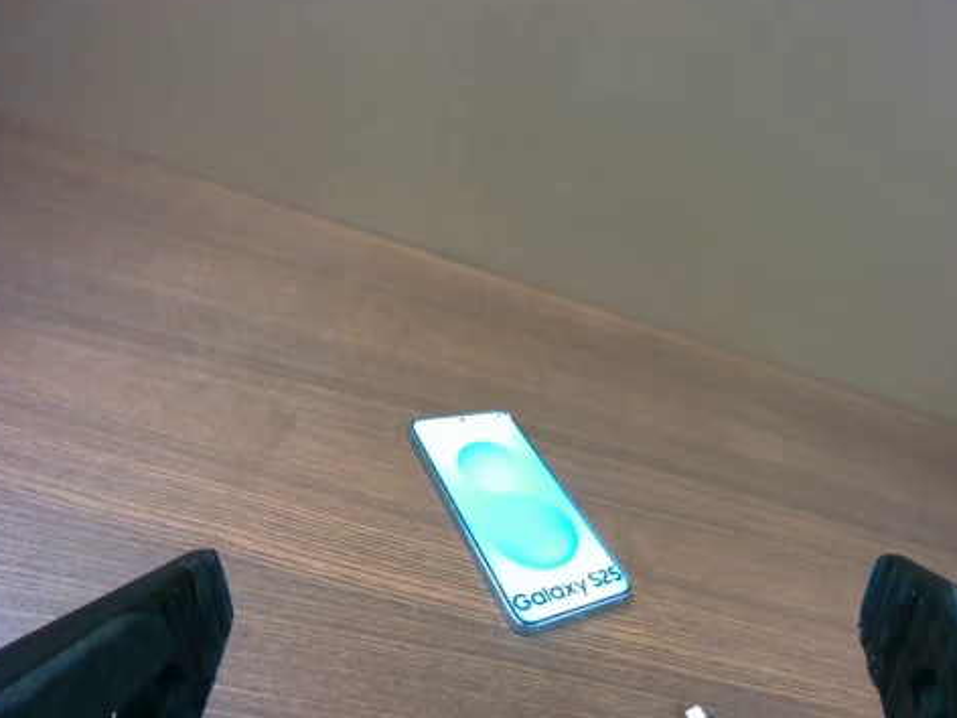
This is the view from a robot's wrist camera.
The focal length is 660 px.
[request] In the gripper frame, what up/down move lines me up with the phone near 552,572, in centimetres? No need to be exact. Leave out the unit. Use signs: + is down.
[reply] 17
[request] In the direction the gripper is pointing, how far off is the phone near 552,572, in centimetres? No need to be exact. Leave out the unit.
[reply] 17
